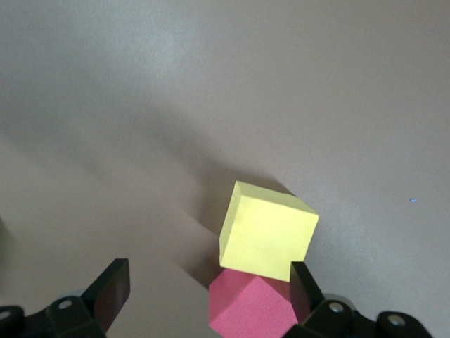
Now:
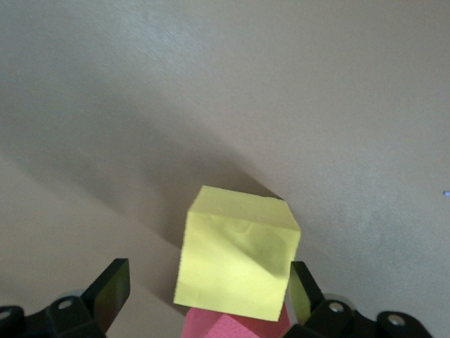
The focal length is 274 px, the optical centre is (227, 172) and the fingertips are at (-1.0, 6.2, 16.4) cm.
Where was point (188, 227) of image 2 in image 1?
[239, 205]
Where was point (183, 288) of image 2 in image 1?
[228, 254]
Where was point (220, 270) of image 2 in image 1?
[257, 242]
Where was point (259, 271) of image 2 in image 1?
[286, 244]
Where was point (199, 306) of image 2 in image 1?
[238, 268]
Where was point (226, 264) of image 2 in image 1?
[262, 237]
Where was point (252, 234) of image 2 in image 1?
[284, 215]
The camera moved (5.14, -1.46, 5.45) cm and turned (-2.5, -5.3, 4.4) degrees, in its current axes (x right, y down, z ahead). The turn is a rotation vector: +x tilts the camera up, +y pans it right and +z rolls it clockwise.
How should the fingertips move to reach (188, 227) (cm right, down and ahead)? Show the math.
In image 1: (239, 205)
Lens distortion: small
Corrected for the turn = (239, 205) rotated by (2.5, 5.3, -4.4) degrees = (267, 191)
Shift in x = 267 - 188 = 79 px
Pixels from centre = 267 - 227 = 40 px
Depth = (focal length * move right - pixels from centre * move ahead) / shift = (274 * 5.14 - 40 * 5.45) / 79 = (1408.36 - 218) / 79 = 1190.36 / 79 = 15.1 cm
Right of the camera = (x - centre x) * depth / focal length = (188 - 227) * 15.1 / 274 = -2.1 cm
Down from the camera = (y - centre y) * depth / focal length = (227 - 172) * 15.1 / 274 = 3.0 cm
Offset = (right, down, depth) - fingertips = (-2.1, 3.0, 15.1) - (-1.0, 6.2, 16.4) = (-1.1, -3.2, -1.3) cm
Would the fingertips close on that exact spot? no
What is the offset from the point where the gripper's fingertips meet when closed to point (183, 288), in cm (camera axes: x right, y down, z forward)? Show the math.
In image 1: (228, 254)
Lens distortion: small
Corrected for the turn = (228, 254) rotated by (2.5, 5.3, -4.4) degrees = (259, 240)
Shift in x = 259 - 183 = 76 px
Pixels from centre = 259 - 227 = 32 px
Depth = (focal length * move right - pixels from centre * move ahead) / shift = (274 * 5.14 - 32 * 5.45) / 76 = (1408.36 - 174.4) / 76 = 1233.96 / 76 = 16.2 cm
Right of the camera = (x - centre x) * depth / focal length = (183 - 227) * 16.2 / 274 = -2.6 cm
Down from the camera = (y - centre y) * depth / focal length = (288 - 172) * 16.2 / 274 = 6.9 cm
Offset = (right, down, depth) - fingertips = (-2.6, 6.9, 16.2) - (-1.0, 6.2, 16.4) = (-1.6, 0.7, -0.2) cm
Would the fingertips close on that exact spot? yes
